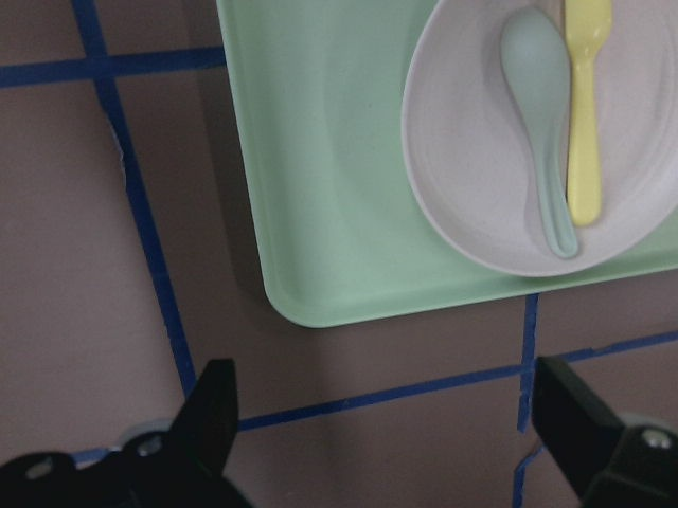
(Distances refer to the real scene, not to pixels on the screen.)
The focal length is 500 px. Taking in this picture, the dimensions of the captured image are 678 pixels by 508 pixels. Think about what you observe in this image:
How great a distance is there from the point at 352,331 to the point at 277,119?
146 mm

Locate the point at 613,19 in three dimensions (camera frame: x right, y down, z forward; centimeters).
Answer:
(15.6, -13.6, 28.9)

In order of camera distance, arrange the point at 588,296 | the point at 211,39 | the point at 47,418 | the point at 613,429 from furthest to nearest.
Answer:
the point at 588,296 > the point at 47,418 > the point at 211,39 > the point at 613,429

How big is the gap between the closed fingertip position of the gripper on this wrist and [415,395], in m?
0.216

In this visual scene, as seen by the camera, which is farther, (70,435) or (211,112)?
(70,435)

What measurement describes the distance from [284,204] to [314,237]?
2.7 centimetres

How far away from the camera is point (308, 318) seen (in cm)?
31.0

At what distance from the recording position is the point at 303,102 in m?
0.271

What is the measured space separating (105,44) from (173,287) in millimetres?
134

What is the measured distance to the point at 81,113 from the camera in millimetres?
251

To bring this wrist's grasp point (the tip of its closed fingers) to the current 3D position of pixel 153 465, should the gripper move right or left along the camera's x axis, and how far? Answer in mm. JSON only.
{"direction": "left", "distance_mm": 48}

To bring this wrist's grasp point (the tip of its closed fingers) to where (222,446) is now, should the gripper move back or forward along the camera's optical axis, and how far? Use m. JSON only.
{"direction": "back", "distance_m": 0.030}

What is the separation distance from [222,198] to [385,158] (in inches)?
3.80

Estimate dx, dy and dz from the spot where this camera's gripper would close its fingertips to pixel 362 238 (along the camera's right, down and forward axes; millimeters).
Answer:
(-2, -47, 148)

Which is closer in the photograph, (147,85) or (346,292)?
(147,85)

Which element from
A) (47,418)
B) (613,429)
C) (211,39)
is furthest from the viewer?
(47,418)

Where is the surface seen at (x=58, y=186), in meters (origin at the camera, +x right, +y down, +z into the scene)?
(-0.153, -0.035, 0.262)

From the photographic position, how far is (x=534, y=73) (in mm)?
277

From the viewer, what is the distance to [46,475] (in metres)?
0.090

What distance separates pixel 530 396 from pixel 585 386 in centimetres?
29.0

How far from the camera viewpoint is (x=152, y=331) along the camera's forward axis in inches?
11.92

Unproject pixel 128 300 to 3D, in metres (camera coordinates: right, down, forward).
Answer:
(-0.129, 0.028, 0.292)

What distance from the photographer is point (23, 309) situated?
282 mm

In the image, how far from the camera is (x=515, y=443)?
400 millimetres

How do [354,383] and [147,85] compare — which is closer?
[147,85]

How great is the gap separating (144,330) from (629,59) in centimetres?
33.8

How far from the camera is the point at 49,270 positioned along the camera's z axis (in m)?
0.277
